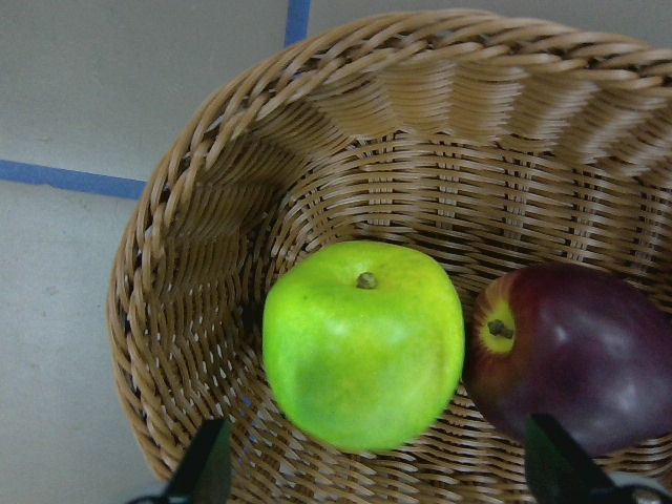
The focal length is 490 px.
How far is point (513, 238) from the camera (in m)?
0.23
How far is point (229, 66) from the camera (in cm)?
23.0
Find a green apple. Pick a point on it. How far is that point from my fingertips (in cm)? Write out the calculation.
Where the fingertips would meet: pixel (374, 427), depth ~ 16.0 cm
Green apple: pixel (337, 389), depth ~ 18.1 cm
Ahead = object depth - fingertip depth = 18.1 - 16.0 = 2.1 cm
Right of the fingertips ~ -1.2 cm
Down from the fingertips ~ -0.7 cm
Straight-line distance = sqrt(ahead**2 + right**2 + down**2) = sqrt(2.1**2 + (-1.2)**2 + (-0.7)**2) = 2.5 cm
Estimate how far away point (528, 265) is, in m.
0.24
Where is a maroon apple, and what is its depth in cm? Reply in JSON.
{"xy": [568, 343], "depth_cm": 18.4}
